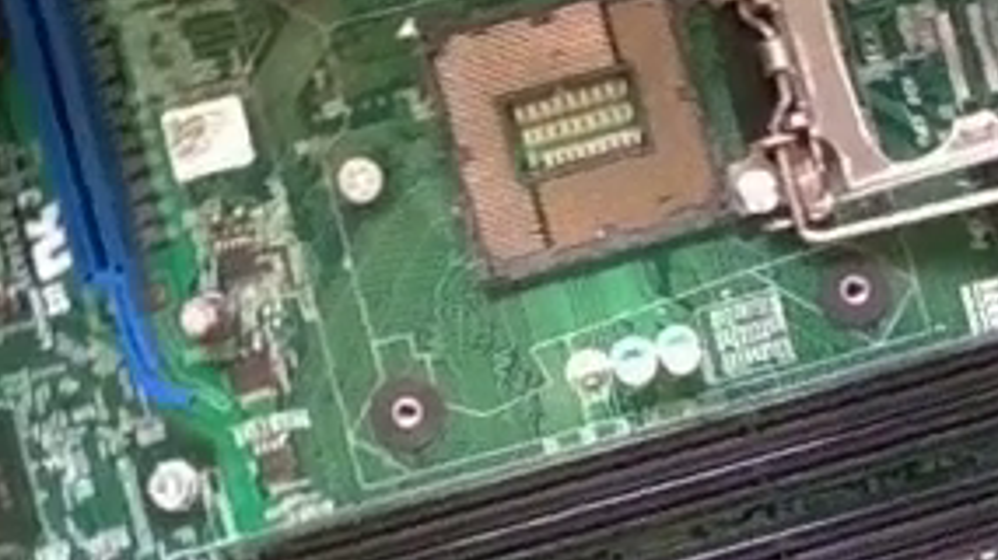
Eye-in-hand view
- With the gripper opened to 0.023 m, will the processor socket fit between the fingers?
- Nope.
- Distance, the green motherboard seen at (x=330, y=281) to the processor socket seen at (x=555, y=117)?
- Around 0.045 m.
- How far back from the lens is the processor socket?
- Around 0.223 m.
